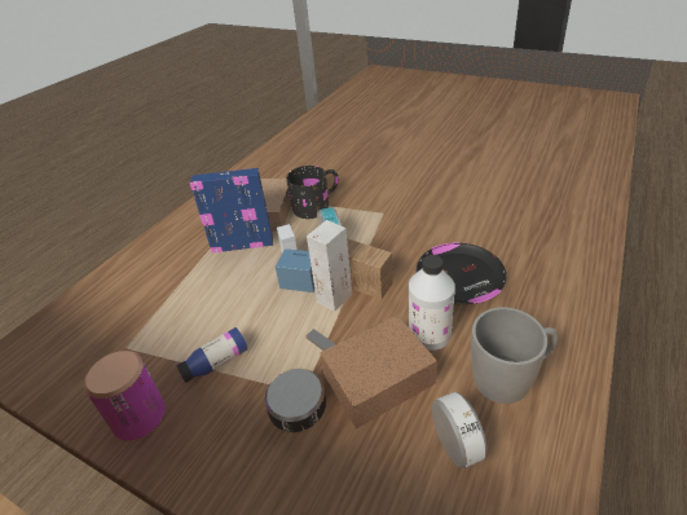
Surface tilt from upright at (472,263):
89°
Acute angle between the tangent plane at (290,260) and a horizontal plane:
0°
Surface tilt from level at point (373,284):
90°
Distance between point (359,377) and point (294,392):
95 mm
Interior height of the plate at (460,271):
12 mm
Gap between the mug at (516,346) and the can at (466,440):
51 mm
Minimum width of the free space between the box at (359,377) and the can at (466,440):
47 mm
